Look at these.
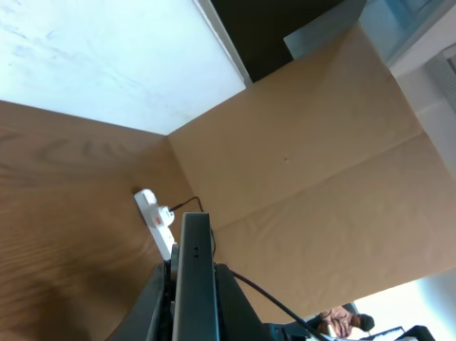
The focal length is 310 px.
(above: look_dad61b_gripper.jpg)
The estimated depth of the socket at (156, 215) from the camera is 74.1 cm.
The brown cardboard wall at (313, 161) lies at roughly 108.1 cm from the camera.
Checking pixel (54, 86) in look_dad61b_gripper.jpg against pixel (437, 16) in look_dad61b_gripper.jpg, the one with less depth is pixel (54, 86) in look_dad61b_gripper.jpg.
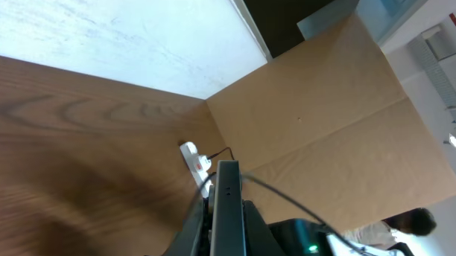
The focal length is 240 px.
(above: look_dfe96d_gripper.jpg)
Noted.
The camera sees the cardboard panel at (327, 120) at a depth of 103.2 cm.
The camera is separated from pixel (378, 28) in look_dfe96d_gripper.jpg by 228.9 cm.
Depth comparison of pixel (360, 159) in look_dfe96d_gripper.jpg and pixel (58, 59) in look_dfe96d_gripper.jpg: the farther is pixel (360, 159) in look_dfe96d_gripper.jpg.
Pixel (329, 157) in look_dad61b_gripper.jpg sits 106.6 cm from the camera.
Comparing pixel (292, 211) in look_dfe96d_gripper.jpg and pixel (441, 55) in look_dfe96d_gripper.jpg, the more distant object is pixel (441, 55) in look_dfe96d_gripper.jpg.
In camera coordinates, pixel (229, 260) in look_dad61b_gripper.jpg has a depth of 115.4 cm.
